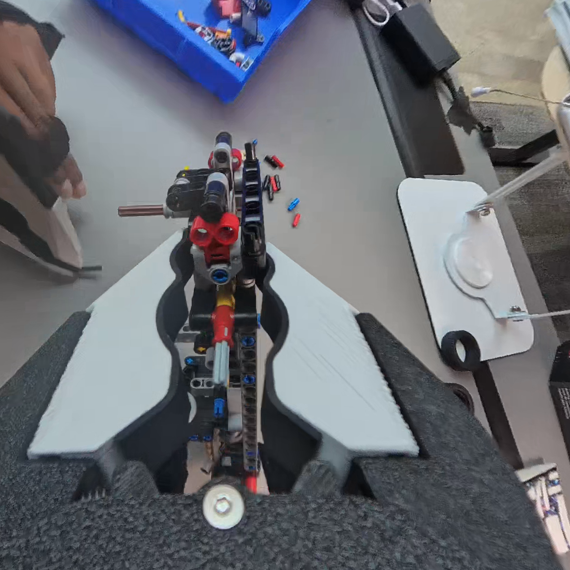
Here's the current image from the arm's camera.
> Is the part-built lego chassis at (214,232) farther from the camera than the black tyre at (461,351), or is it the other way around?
I think the black tyre.
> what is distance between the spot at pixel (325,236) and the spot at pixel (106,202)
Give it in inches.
Somewhere around 8.7 in.
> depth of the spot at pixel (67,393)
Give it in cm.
About 6.7 cm.
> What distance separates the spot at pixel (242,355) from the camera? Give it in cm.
Maybe 14.6 cm.
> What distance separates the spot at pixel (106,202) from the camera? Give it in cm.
I'd estimate 28.4 cm.
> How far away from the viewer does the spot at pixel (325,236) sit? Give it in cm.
About 39.3 cm from the camera.
